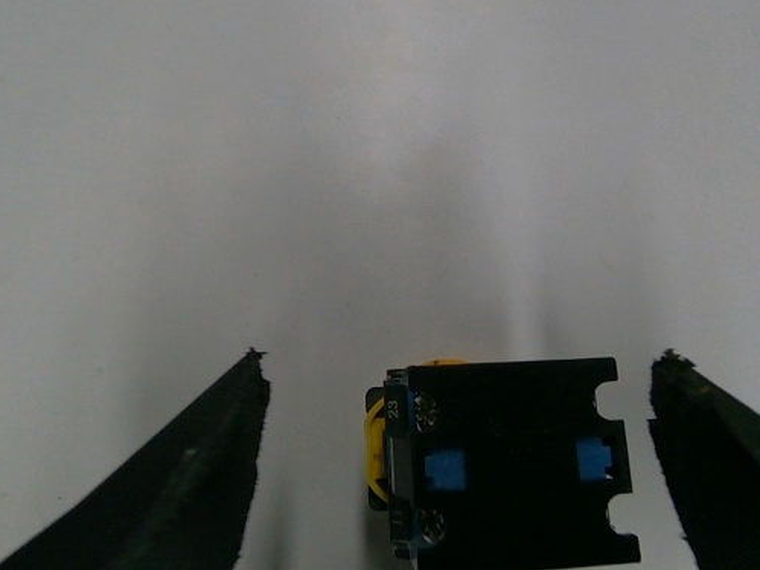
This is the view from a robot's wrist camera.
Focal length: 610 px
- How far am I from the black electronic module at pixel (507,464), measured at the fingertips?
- The gap is 1.9 centimeters.
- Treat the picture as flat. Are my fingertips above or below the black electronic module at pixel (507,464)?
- In the picture, the fingertips are above the black electronic module at pixel (507,464).
